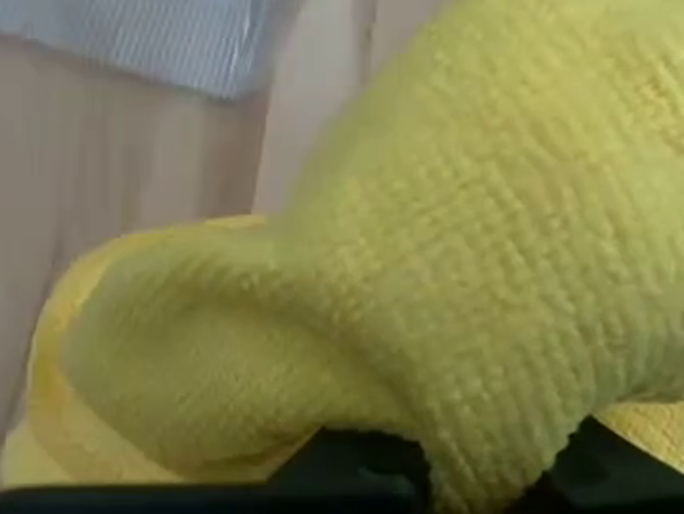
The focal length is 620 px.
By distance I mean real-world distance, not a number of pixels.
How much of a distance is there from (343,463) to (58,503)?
0.103ft

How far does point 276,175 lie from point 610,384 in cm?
22.1

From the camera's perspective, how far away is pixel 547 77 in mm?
78

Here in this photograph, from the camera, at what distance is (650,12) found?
0.259ft

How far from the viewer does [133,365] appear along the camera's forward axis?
103 mm

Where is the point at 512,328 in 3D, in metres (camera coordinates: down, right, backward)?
(0.009, 0.021, -0.074)

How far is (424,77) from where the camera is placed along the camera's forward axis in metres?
0.09

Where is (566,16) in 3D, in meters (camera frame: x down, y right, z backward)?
(-0.032, 0.030, -0.080)

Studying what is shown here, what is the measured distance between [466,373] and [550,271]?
0.63 inches

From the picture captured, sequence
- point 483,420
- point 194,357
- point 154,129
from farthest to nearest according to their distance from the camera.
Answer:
point 154,129, point 194,357, point 483,420

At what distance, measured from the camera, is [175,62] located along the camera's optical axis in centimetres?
28.3

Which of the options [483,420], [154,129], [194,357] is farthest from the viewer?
[154,129]

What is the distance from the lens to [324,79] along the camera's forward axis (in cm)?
30.3

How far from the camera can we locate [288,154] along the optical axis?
11.28 inches

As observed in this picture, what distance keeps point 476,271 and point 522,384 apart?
0.01m

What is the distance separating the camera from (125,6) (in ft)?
0.93

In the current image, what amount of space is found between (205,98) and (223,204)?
0.167 feet

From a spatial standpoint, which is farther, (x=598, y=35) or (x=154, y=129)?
(x=154, y=129)

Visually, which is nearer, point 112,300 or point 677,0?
point 677,0

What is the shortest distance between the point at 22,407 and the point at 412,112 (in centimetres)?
20.2

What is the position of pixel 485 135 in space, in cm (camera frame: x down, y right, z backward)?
(-1.6, 1.9, -7.9)

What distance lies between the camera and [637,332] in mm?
74
